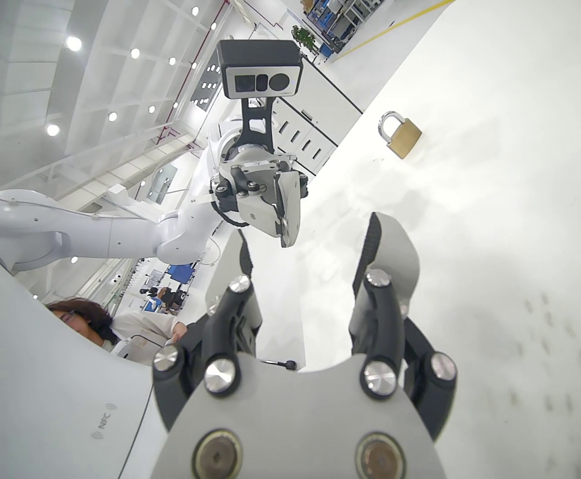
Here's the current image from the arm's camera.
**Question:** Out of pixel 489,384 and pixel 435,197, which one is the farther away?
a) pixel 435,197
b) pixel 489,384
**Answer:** a)

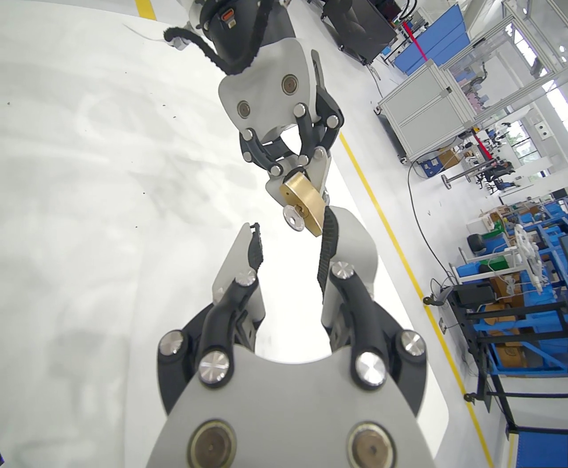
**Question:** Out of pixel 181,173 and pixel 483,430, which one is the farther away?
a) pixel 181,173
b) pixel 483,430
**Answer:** b)

